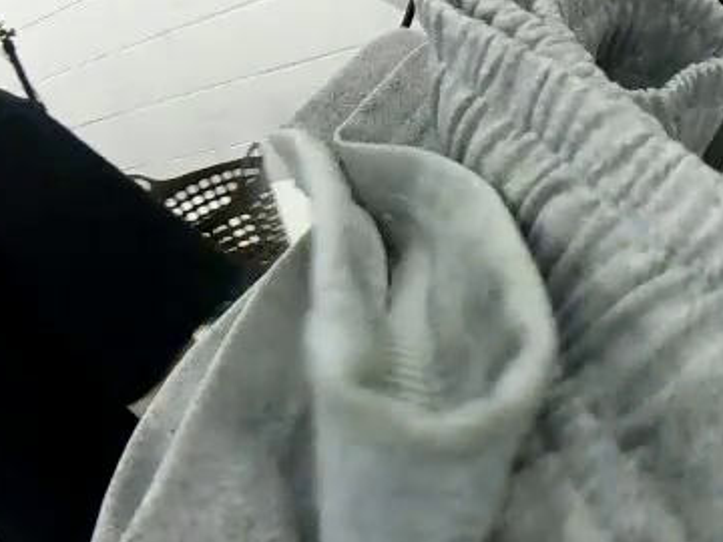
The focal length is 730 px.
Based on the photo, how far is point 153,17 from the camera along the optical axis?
1.982 meters

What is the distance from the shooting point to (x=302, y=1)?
1.805 m

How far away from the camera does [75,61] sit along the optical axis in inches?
85.02

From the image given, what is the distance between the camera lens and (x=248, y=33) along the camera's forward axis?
6.256ft

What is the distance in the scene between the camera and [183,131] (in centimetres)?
216.4

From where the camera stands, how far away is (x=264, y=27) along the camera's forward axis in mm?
1882

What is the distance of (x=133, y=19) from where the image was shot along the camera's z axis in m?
2.005

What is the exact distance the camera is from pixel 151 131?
220.9cm

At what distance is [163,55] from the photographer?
204.2 centimetres
